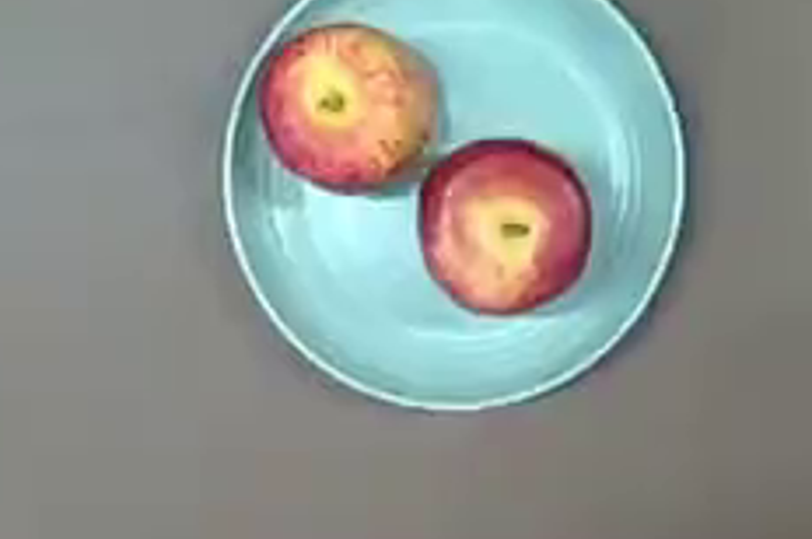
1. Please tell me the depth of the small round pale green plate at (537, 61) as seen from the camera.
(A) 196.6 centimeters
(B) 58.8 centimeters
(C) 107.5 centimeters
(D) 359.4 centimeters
B
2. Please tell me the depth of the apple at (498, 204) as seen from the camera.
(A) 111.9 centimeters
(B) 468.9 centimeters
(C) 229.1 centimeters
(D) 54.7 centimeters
D
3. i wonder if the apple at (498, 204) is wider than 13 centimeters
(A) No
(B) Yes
A
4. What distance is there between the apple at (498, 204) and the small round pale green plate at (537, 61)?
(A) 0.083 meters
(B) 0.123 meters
A
